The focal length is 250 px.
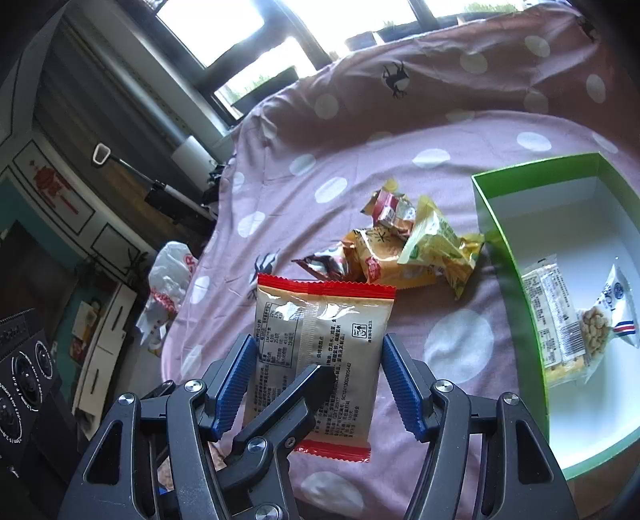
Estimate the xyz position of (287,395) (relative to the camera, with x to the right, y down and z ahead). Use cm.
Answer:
(-1.2, 4.6, 8.5)

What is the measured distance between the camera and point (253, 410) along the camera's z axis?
0.108 m

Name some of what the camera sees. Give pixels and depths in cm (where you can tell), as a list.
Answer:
- flat cracker packet [556,316]
- white plastic bag [172,276]: 76.8 cm
- peanut bag [608,316]

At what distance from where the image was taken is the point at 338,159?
0.511 m

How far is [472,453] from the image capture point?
4.84 inches

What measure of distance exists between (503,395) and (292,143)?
2.182 ft

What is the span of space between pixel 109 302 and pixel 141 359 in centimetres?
60.2

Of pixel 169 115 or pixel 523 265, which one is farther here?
pixel 169 115

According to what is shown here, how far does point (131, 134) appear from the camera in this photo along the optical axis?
3.147 ft

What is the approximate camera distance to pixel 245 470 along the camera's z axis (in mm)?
55

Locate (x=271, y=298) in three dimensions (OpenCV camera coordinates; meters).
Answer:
(-0.024, 0.012, 0.123)

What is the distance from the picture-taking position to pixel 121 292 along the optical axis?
5.105ft

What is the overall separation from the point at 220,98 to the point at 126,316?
1.756 meters

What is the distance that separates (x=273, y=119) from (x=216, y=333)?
57.4cm

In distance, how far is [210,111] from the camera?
3.559ft

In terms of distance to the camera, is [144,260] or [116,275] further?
[144,260]

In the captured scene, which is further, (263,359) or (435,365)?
(435,365)

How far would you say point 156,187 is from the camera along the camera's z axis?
3.587ft
